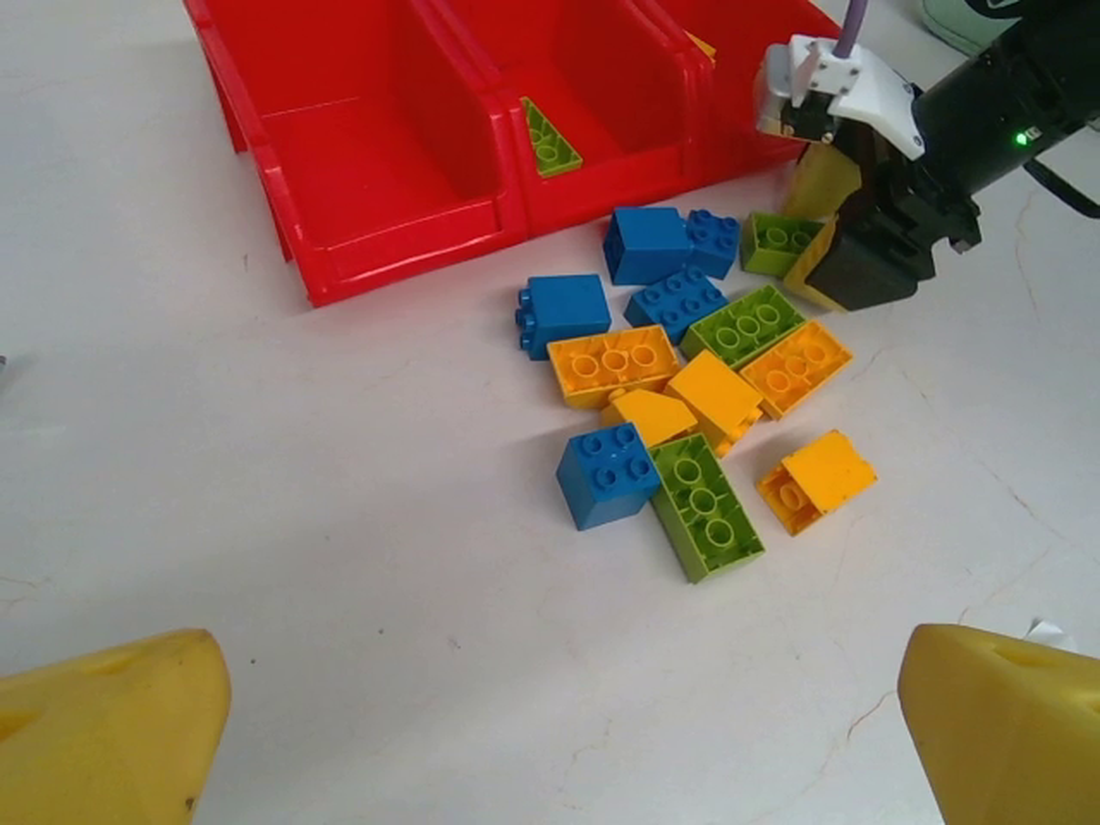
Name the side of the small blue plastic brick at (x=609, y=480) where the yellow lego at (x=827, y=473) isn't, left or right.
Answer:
left
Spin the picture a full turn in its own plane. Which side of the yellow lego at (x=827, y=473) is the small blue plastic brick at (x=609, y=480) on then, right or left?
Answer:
left
